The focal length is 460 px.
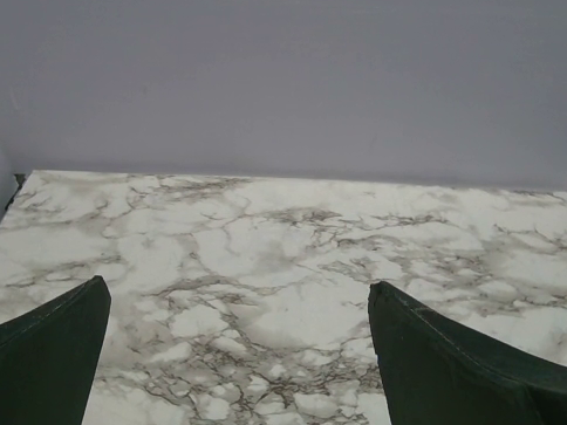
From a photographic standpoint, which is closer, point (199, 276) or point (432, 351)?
point (432, 351)

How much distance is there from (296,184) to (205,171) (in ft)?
0.438

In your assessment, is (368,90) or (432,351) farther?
(368,90)

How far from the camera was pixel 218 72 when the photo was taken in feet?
1.882

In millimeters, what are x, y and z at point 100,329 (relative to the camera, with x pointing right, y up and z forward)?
(-57, -36, 137)

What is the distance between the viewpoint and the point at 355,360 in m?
0.455

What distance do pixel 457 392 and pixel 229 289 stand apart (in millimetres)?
435

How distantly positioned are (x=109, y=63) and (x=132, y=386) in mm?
384

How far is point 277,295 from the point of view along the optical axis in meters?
0.507

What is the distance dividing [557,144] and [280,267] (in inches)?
16.83

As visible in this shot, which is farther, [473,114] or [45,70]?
[473,114]

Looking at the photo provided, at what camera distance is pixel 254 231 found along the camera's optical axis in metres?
0.582

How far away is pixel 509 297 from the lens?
0.532 meters

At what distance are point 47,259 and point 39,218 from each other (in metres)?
0.079

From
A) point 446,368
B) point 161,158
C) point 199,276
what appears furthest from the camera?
point 161,158

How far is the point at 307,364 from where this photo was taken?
446 millimetres

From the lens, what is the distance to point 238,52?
55.9 centimetres

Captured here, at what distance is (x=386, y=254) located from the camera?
1.867 feet

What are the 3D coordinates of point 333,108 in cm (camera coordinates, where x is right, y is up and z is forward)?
(6.4, 13.5, 61.1)

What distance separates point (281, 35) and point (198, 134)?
17.1 cm

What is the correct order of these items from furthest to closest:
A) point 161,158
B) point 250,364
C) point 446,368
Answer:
point 161,158, point 250,364, point 446,368

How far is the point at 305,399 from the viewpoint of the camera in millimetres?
418

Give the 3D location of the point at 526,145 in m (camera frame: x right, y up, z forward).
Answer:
(0.335, 0.091, 0.655)
